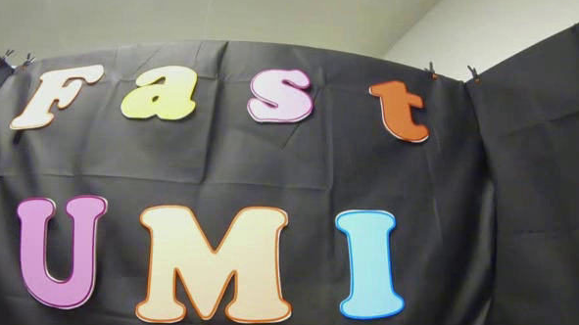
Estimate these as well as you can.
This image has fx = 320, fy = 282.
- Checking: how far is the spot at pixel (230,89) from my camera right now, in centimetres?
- 92.2 cm
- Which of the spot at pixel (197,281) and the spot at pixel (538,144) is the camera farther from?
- the spot at pixel (538,144)
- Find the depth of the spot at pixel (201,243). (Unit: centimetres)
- 67.5 cm
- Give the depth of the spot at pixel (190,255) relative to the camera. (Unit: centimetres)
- 65.7 cm
